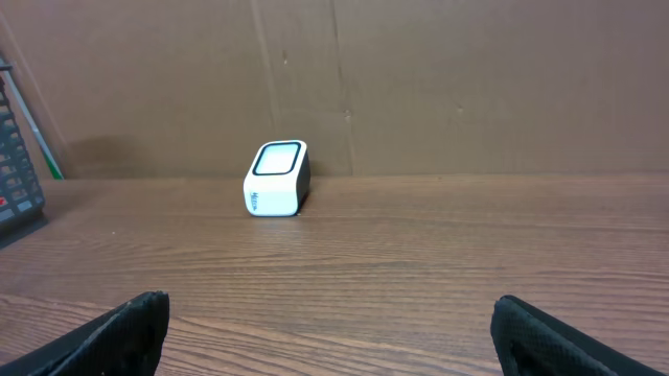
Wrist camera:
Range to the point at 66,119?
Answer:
approx. 32.1 in
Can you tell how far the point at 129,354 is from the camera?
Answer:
approx. 3.1 in
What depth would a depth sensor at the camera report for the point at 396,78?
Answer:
approx. 22.0 in
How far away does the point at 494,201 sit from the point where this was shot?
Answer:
approx. 19.6 in
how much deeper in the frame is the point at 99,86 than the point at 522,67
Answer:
approx. 9.5 in
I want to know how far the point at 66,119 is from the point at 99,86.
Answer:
approx. 6.4 in
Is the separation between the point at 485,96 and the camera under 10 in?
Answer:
no
